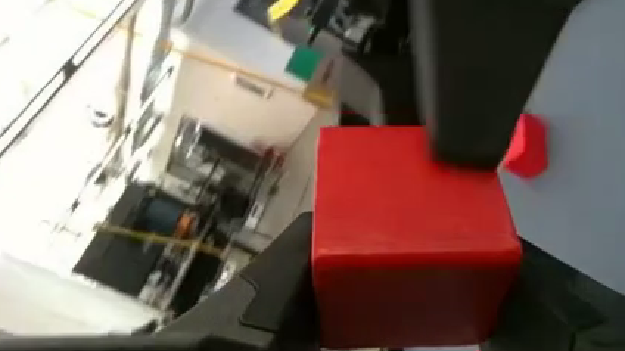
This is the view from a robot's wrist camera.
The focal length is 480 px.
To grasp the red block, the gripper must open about 3.1 centimeters.
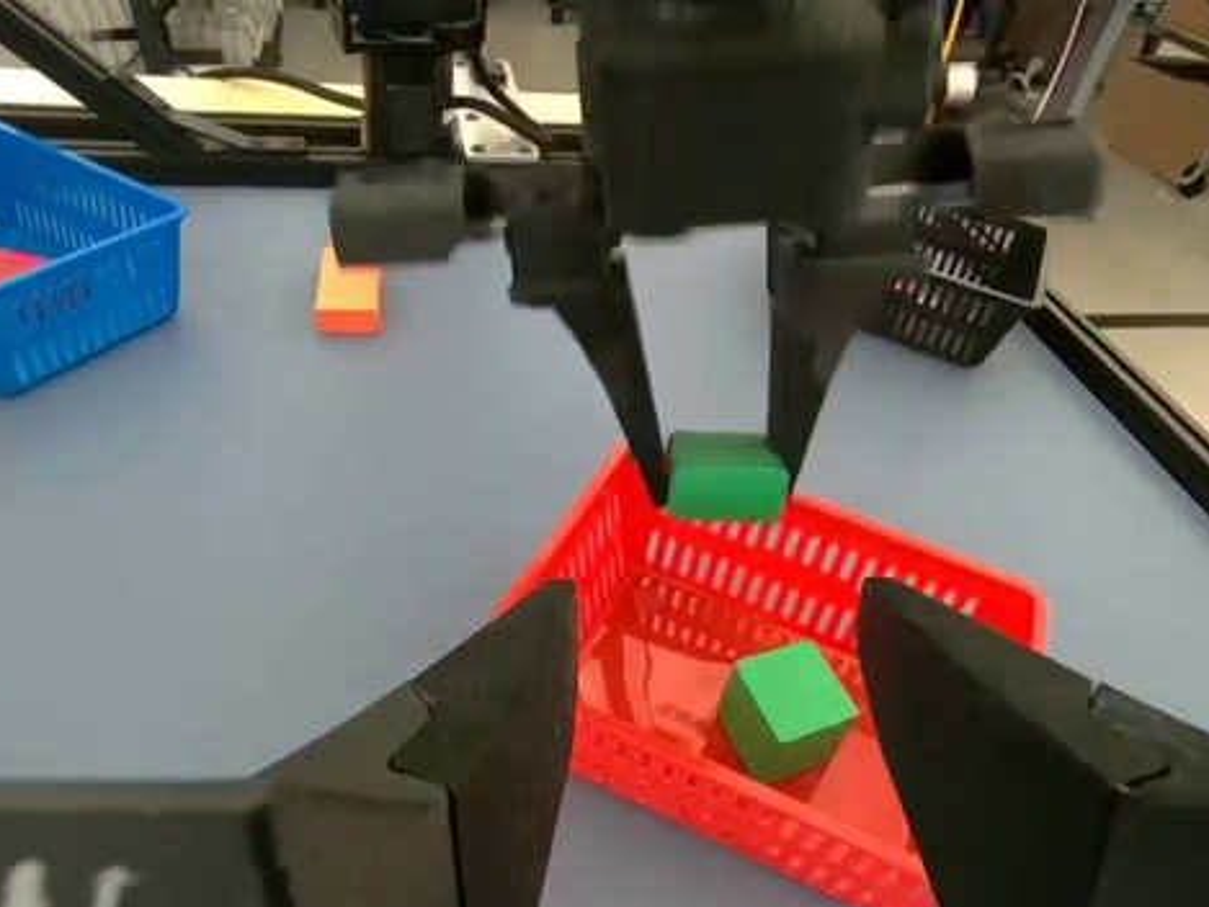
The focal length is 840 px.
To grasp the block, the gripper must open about 3.4 centimeters.
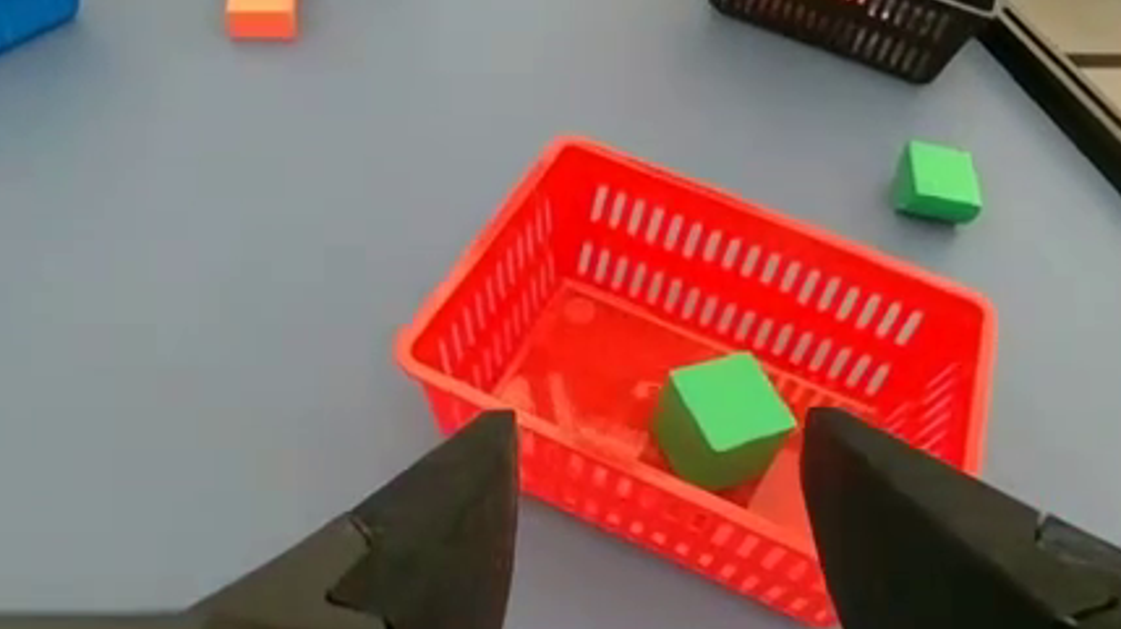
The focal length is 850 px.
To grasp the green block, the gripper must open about 4.0 centimeters.
